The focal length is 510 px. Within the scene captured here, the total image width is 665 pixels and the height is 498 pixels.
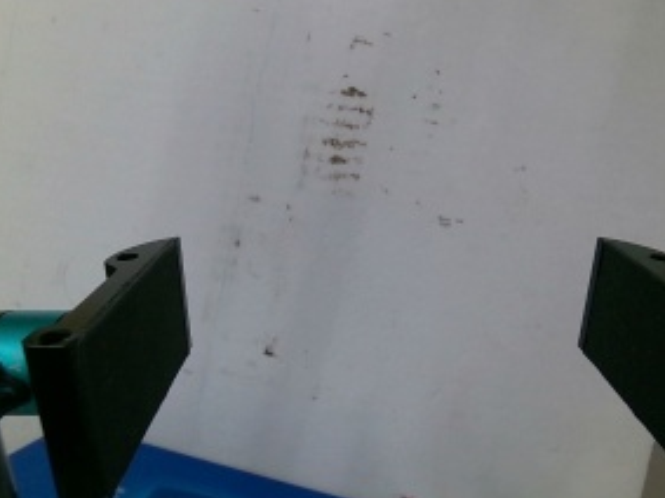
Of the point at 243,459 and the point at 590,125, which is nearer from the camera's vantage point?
the point at 590,125

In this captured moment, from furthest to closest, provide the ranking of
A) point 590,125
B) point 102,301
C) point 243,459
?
point 243,459, point 590,125, point 102,301

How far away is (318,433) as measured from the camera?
340 mm

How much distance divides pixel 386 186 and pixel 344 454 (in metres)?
0.181

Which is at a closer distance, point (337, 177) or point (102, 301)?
point (102, 301)

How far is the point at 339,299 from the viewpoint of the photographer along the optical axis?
0.338m

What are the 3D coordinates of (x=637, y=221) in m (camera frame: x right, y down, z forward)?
(0.195, -0.017, 0.321)

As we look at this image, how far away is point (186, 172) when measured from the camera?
34.5cm

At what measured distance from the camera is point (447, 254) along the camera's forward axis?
33.1 cm

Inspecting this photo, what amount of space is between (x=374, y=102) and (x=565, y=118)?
0.122 meters

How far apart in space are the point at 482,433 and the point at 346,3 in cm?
29.6

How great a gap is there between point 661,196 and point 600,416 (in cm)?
14.7

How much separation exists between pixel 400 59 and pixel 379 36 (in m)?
0.021

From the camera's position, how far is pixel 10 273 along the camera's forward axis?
0.357 metres

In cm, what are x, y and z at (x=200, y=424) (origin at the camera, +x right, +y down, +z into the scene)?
(-9.0, 12.0, 34.7)

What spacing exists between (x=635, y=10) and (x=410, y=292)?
22.9 cm

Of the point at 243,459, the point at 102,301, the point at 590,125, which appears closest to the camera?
the point at 102,301

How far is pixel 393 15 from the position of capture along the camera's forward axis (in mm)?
332

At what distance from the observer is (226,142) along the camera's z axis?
34.2 centimetres

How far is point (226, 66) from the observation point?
34.2 centimetres

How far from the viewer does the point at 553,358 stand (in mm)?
327

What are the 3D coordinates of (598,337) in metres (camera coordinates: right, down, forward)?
(0.056, 0.018, 0.105)
